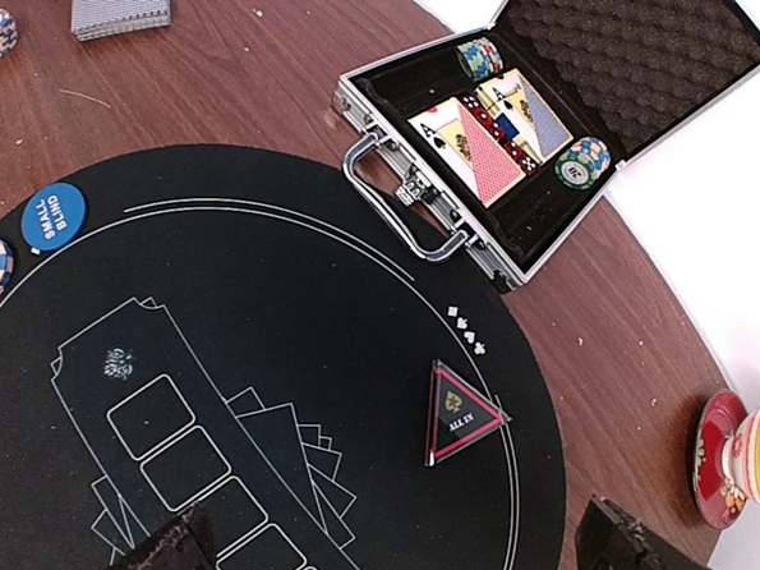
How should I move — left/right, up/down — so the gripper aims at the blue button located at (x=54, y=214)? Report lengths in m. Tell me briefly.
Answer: Slide 0.223 m left and 0.053 m up.
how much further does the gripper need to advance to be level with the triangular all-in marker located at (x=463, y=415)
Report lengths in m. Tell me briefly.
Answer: About 0.164 m along the axis.
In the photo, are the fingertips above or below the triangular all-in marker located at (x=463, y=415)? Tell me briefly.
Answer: In the photo, the fingertips are below the triangular all-in marker located at (x=463, y=415).
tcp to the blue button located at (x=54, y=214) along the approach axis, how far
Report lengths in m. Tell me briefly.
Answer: 0.159 m.
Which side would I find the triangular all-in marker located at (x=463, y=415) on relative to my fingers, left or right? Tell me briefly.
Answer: Right, as far as I can tell.
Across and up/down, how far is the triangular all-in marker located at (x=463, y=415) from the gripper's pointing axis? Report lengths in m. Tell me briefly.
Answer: Move 0.043 m right and 0.094 m down.
